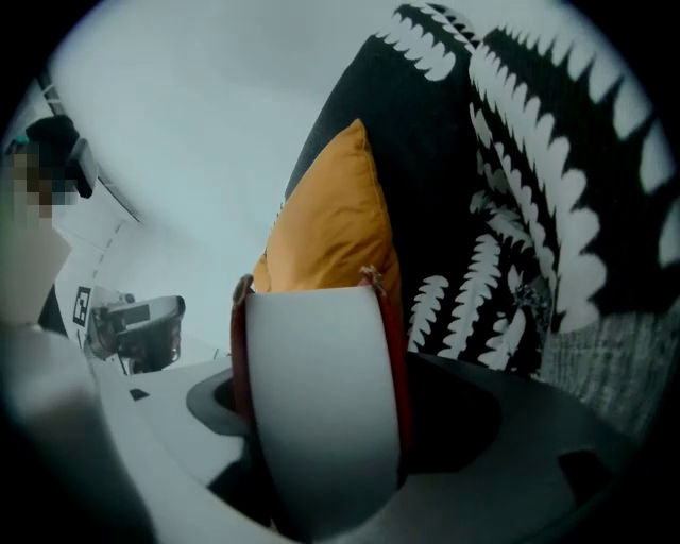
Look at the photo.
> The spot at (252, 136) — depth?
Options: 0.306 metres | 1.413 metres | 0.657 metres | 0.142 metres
0.306 metres
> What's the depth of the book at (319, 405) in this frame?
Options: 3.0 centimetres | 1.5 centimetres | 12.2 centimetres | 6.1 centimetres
6.1 centimetres
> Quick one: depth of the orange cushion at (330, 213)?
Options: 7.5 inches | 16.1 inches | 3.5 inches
7.5 inches
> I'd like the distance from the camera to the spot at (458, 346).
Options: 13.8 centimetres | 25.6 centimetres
13.8 centimetres
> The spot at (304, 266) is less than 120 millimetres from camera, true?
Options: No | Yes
No
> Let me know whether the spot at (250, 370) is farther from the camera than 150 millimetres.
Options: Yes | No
No
